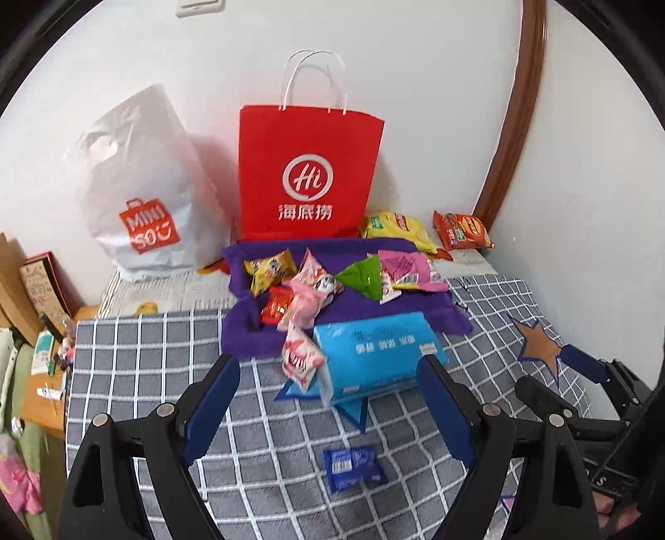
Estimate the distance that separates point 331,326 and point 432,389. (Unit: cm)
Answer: 21.1 cm
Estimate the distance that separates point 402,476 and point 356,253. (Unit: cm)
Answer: 39.3 cm
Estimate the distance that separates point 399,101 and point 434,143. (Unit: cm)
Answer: 14.6 cm
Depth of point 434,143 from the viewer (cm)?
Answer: 51.1 cm
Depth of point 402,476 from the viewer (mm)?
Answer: 219 mm
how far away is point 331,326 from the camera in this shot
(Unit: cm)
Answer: 30.1 cm
